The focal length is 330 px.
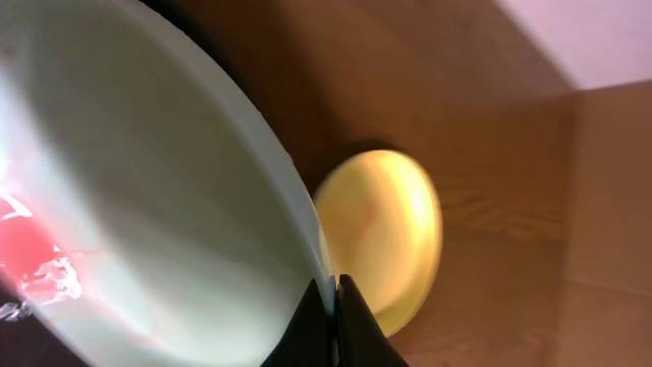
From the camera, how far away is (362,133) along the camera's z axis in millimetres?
332

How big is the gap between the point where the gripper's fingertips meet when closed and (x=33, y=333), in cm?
19.6

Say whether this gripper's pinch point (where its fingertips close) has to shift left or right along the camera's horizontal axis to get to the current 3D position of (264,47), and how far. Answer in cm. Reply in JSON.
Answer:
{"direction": "left", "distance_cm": 4.8}

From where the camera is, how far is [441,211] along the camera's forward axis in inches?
16.24

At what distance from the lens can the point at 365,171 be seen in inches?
12.56

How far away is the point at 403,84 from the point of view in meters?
0.366

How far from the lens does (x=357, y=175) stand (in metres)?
0.313

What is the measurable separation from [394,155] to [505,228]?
29.8cm

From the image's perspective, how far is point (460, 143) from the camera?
0.432 m

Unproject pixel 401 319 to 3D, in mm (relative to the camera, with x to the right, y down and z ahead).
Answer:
(84, 146, 350)

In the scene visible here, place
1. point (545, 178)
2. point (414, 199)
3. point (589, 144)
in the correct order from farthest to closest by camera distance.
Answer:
point (589, 144) → point (545, 178) → point (414, 199)

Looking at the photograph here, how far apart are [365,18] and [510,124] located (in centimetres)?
31.6

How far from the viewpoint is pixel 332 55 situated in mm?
308

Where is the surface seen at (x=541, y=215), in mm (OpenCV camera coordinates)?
(392, 60, 589)

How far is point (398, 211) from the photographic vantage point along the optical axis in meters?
0.354

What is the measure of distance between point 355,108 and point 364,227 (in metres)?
0.118

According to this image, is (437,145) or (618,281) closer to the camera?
(437,145)

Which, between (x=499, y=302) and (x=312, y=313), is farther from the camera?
(x=499, y=302)

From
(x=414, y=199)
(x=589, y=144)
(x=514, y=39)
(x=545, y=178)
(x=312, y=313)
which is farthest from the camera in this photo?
(x=589, y=144)

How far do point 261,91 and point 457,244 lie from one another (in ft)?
1.061

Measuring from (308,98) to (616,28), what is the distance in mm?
554

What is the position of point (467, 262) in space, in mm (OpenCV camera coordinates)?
(197, 110, 450)

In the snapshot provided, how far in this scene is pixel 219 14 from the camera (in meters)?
0.246

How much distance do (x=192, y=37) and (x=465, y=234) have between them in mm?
395

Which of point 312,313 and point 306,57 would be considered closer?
point 312,313

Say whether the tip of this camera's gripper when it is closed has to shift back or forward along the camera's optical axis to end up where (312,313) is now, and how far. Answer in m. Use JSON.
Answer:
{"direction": "back", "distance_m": 0.024}

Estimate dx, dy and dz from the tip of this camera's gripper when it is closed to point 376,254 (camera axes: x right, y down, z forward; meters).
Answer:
(0.055, 0.039, 0.245)
